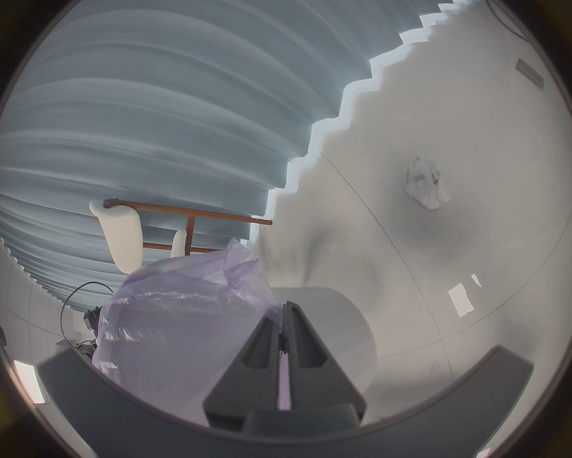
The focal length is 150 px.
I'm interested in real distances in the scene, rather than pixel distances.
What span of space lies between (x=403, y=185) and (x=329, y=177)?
261 millimetres

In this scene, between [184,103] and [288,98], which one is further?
[288,98]

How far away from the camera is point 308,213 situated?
0.600 metres

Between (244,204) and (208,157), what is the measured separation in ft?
0.980

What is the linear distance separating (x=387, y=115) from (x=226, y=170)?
0.598 meters

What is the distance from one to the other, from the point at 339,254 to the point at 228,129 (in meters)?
0.580

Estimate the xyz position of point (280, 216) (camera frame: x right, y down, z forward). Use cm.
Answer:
(-2.1, -6.1, 74.8)

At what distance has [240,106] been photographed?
1.298 ft

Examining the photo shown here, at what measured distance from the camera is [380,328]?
1.060 ft

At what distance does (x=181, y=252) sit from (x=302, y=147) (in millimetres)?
584

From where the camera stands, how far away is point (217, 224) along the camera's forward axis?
31.07 inches

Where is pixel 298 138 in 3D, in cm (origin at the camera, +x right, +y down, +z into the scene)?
(5.5, -35.7, 55.1)

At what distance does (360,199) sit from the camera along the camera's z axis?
43.3 centimetres

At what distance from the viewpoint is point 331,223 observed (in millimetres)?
510

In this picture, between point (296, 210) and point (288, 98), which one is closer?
point (288, 98)

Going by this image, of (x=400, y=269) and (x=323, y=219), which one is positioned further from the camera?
(x=323, y=219)

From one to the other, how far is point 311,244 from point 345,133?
1.444 feet

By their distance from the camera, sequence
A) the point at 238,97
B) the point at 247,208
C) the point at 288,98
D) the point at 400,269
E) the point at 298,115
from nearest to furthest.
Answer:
the point at 400,269, the point at 238,97, the point at 288,98, the point at 298,115, the point at 247,208

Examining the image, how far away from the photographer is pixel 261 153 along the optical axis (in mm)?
604

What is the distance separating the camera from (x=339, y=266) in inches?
18.20

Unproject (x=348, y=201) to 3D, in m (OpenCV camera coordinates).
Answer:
(0.203, -0.090, 0.466)

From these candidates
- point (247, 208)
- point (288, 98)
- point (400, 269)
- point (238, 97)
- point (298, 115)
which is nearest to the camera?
point (400, 269)

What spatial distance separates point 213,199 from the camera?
2.138ft
